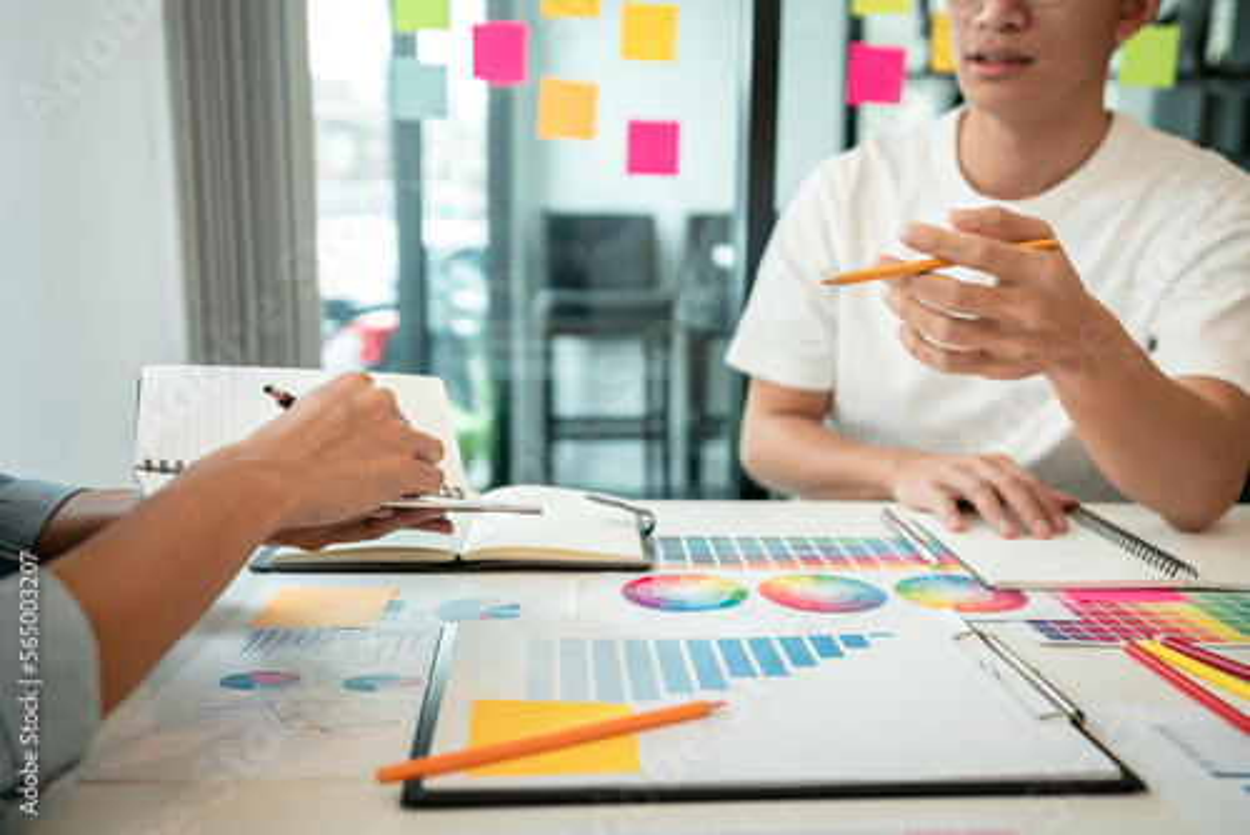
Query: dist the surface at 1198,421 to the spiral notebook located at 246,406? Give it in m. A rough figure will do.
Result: About 0.63 meters
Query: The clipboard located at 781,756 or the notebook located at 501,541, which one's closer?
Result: The clipboard
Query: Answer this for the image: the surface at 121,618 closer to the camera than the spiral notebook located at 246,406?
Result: Yes
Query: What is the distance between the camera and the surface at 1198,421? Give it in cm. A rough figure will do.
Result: About 99 centimeters
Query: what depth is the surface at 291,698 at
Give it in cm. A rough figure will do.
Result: About 69 centimeters
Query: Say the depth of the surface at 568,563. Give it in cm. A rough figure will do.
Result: About 88 centimeters
